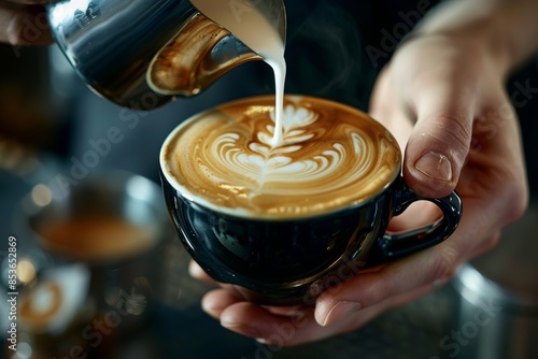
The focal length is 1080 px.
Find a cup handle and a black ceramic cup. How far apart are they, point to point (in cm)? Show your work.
Cup handle: at (419, 234), depth: about 46.2 cm
Black ceramic cup: at (300, 241), depth: about 41.9 cm
Gap across the image: about 5.2 cm
Depth gap = 46.2 - 41.9 = 4.3 cm
Straight-line distance = sqrt(gap across the image^2 + depth gap^2) = sqrt(5.2^2 + 4.3^2) = 6.7 cm
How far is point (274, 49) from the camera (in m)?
0.465
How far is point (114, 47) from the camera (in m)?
0.447
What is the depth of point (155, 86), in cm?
46.2
